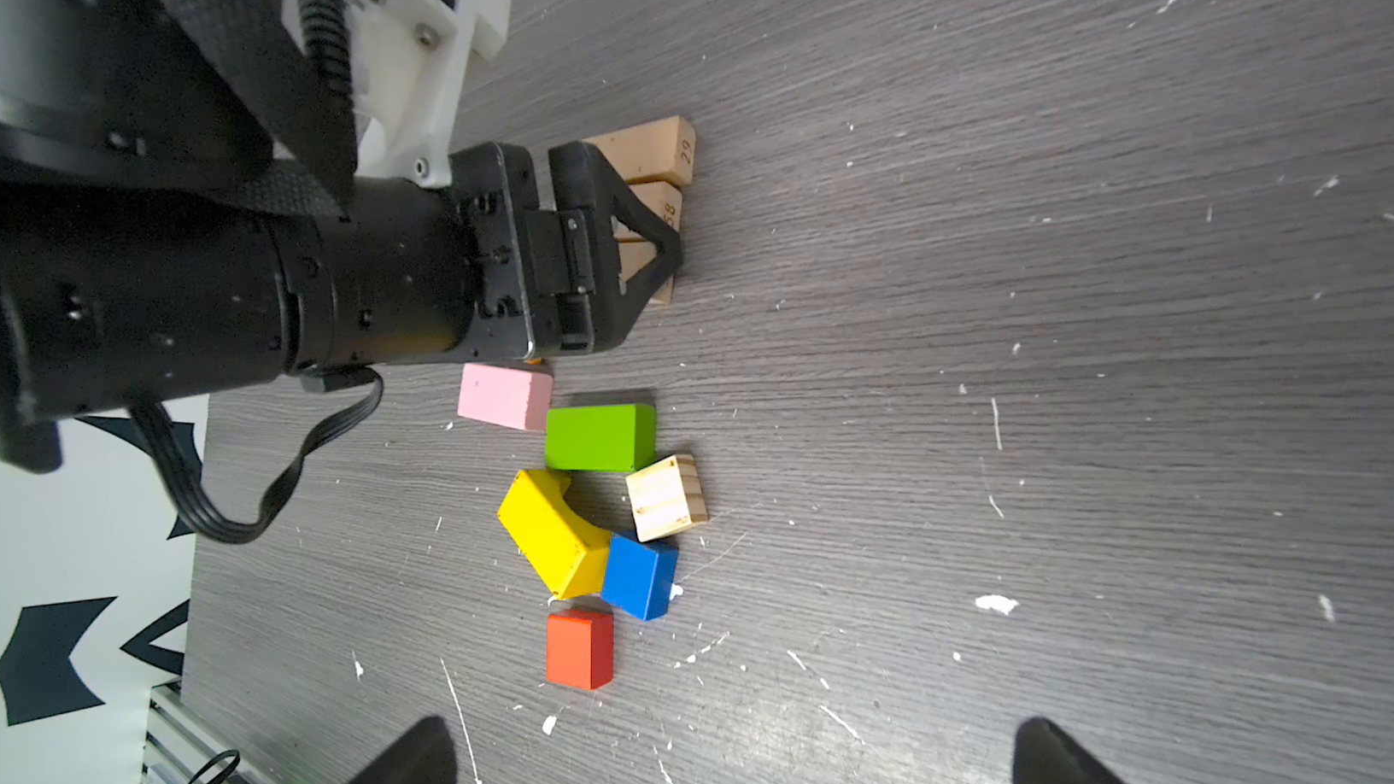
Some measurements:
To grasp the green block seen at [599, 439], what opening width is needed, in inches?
roughly 1.1in
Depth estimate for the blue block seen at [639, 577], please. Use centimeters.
About 25.4cm.
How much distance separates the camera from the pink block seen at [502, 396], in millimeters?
Its depth is about 314mm.
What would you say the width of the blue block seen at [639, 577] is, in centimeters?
3.0cm wide.
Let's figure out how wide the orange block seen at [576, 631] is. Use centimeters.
Approximately 3.2cm.
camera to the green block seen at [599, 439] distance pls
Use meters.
Looks like 0.273m.
